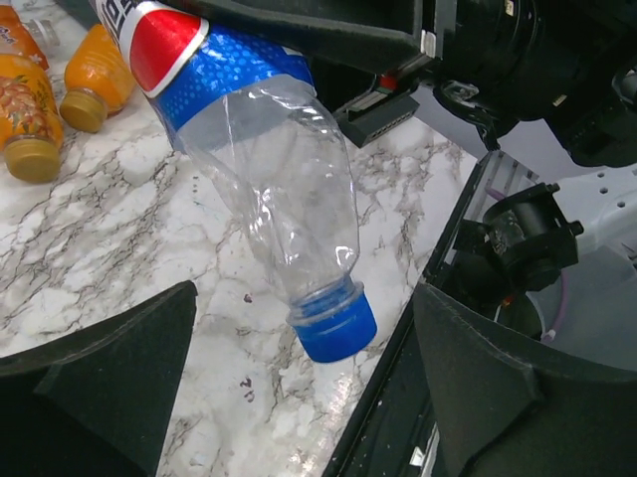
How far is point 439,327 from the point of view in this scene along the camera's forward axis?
0.12m

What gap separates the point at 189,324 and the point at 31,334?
240 millimetres

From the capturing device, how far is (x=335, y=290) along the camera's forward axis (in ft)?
0.42

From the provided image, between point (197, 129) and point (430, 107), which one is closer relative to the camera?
point (197, 129)

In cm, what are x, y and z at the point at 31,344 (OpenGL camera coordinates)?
(-22.2, -7.7, -29.5)

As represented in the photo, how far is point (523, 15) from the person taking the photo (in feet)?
0.57

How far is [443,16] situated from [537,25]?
7.4cm

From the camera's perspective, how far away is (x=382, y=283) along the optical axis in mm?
442

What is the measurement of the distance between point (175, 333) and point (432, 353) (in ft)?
0.27

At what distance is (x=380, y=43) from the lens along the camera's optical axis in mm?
121

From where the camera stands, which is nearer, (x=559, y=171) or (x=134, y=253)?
(x=134, y=253)

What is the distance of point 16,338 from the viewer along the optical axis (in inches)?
11.58

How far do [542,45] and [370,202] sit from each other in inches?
12.96

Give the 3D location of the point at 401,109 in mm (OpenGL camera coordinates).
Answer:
(126, 211, -614)

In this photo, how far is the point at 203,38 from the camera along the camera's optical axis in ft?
0.36

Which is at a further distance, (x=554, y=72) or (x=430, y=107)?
(x=430, y=107)

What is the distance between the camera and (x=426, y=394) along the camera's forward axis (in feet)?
1.26
